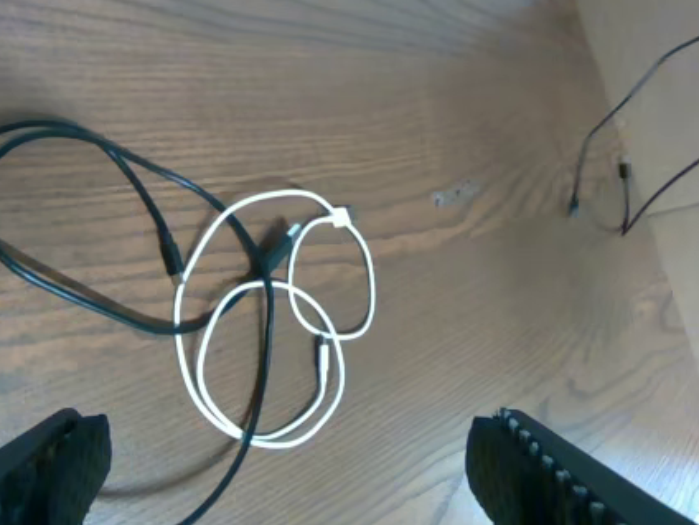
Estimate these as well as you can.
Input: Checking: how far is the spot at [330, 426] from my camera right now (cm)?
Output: about 37.1 centimetres
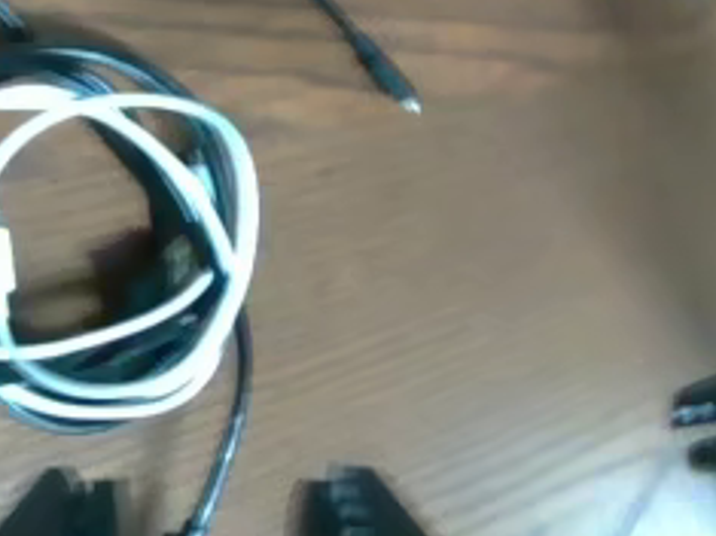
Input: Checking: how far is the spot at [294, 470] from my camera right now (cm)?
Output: about 34.0 centimetres
